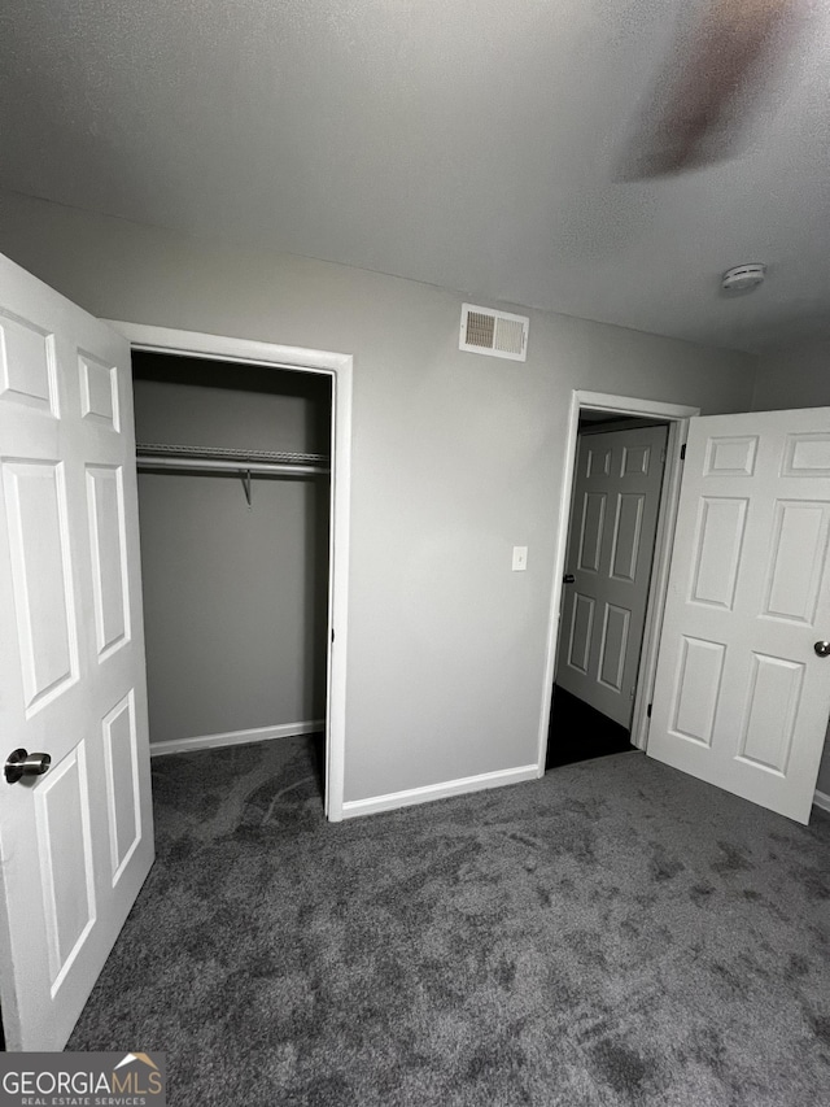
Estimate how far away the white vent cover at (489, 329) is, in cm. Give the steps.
Endpoints: (460, 326), (528, 339)
True size ≈ 31.6 cm
Size in pixels = √((528 − 460)² + (339 − 326)²) = 69 px
Focal length ≈ 470 px
Distance from the camera = focal length × true size ÷ size in pixels = 470 × 31.6 ÷ 69 = 215.2 cm
